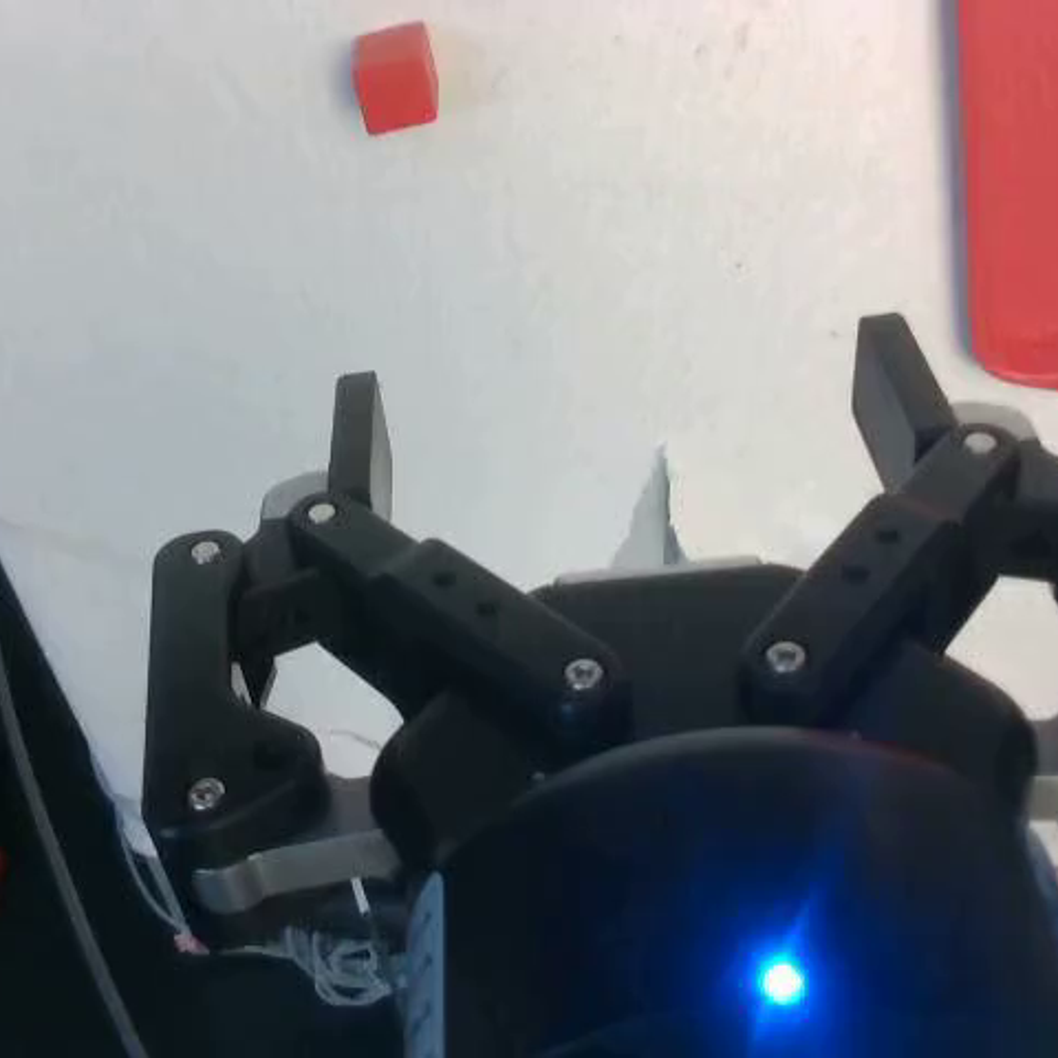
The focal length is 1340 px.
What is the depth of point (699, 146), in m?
0.57
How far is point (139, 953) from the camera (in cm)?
120.3
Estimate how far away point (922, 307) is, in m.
0.63
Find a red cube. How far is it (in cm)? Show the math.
Location: (393, 67)
Edge pixels: (354, 87), (434, 69)
Span in pixels = sqrt((434 - 354)^2 + (87 - 69)^2) = 82 px
Physical span: about 3.2 cm
Distance = focal length * physical span / span in pixels = 1340 * 3.2 / 82 = 52.3 cm
